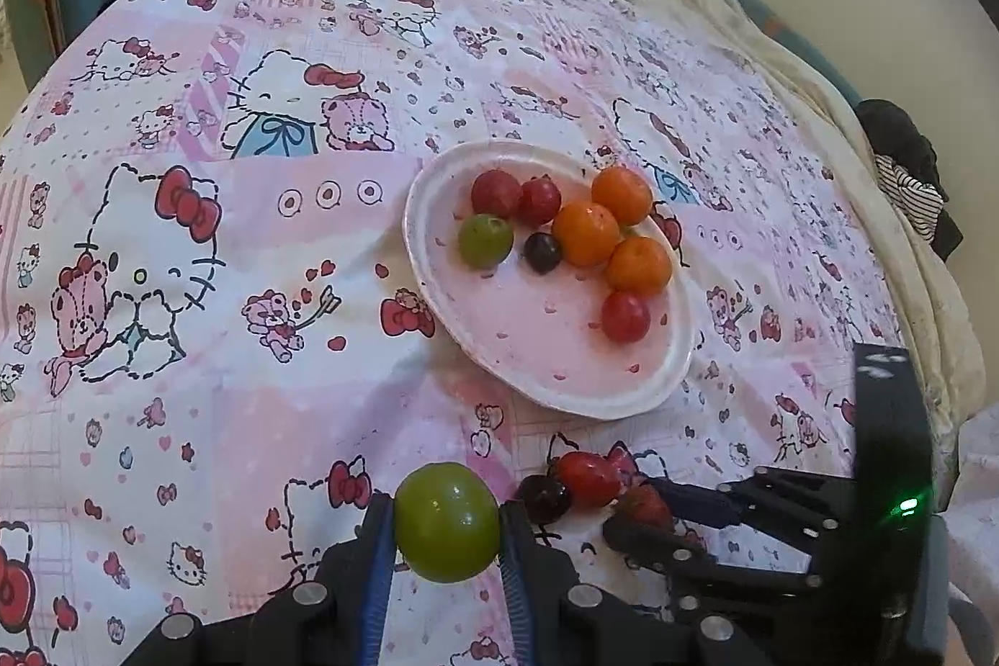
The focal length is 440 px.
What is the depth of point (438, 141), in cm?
26.0
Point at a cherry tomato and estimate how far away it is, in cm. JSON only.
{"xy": [624, 312], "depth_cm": 24.9}
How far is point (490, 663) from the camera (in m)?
0.158
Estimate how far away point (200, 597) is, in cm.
14.9
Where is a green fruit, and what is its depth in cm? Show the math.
Pixel: (444, 510)
Opposite edges: (447, 462), (447, 582)
Apparent span = 582 - 462 = 120 px
Physical span ≈ 3.2 cm
Depth = focal length * physical span / apparent span = 440 * 3.2 / 120 = 11.7 cm
